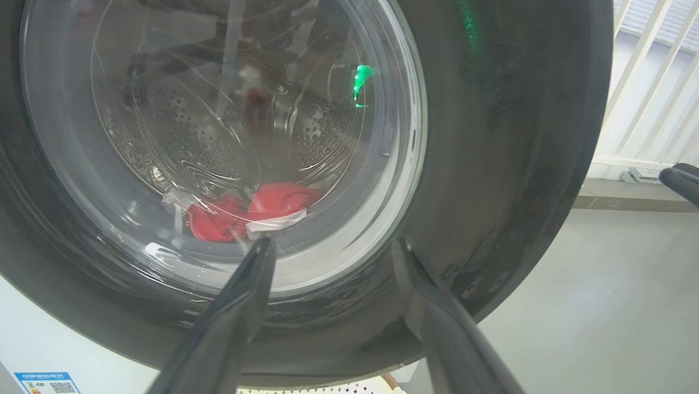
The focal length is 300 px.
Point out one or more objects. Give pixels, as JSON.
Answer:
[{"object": "door", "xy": [494, 136]}]

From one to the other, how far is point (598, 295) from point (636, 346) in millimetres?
181

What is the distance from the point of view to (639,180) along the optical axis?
168.4 cm

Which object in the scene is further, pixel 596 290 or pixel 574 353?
pixel 596 290

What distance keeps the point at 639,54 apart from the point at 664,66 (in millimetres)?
197

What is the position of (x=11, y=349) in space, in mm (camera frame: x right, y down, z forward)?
(-407, 184, 316)

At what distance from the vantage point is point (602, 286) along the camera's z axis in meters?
0.942

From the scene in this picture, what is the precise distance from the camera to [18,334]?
30.8 centimetres

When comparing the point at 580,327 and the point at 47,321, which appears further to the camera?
the point at 580,327

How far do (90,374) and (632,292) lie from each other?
1.336 m

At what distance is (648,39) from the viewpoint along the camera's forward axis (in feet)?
4.011

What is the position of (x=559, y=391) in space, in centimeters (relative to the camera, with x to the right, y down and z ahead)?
(42.5, 39.4, 60.5)

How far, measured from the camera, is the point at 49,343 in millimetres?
324

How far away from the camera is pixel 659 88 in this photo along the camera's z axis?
1387 millimetres

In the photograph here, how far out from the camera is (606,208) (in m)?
1.443

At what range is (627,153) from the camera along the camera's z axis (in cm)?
158.1

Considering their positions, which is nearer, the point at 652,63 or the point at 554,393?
the point at 554,393

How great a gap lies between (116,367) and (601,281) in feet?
4.139
